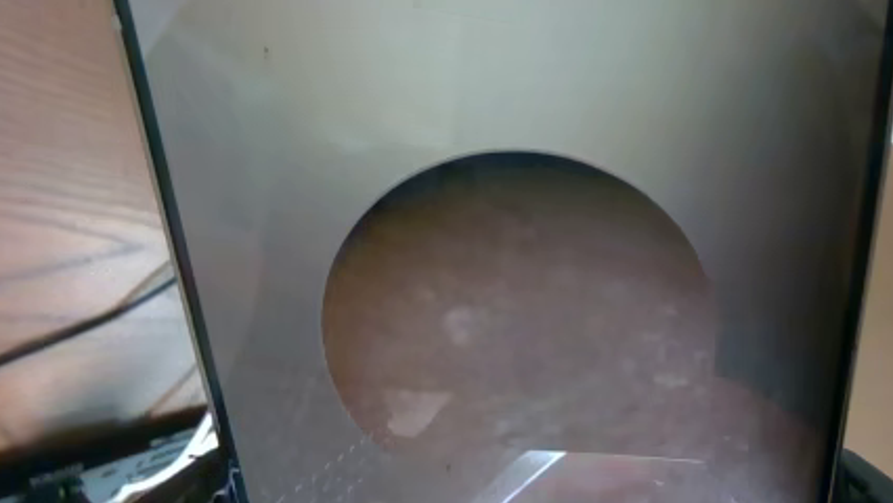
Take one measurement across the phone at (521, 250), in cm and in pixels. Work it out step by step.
Real size ≈ 8.0 cm
Edges: (172, 250), (868, 250)
Size in the image = 868 - 172 = 696 px
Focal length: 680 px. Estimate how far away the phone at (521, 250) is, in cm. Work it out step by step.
Distance from the camera = focal length × real size / size in the image = 680 × 8.0 / 696 = 7.8 cm
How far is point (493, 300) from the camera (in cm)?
8.2
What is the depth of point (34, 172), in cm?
30.7
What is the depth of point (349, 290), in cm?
8.1
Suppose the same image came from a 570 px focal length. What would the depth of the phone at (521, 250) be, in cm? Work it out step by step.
Distance from the camera = focal length × real size / size in the image = 570 × 8.0 / 696 = 6.6 cm
